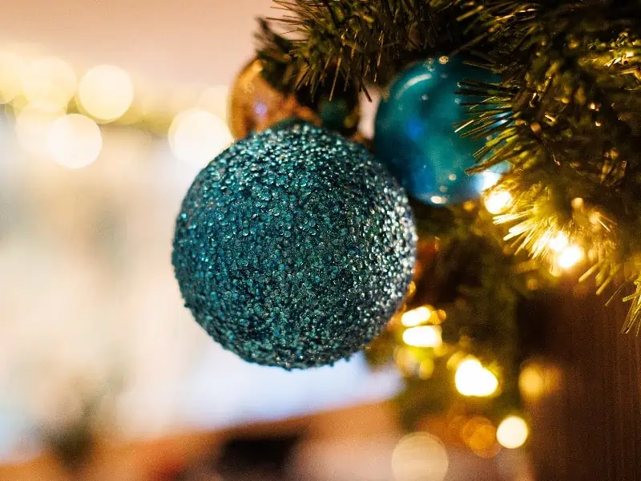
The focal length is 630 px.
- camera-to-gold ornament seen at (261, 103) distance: 30.4 cm.
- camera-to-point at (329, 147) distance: 24.8 cm.
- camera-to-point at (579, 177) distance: 21.6 cm.
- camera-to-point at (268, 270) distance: 23.2 cm.
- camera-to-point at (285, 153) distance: 24.3 cm.
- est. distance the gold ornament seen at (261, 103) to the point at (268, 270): 10.6 cm.
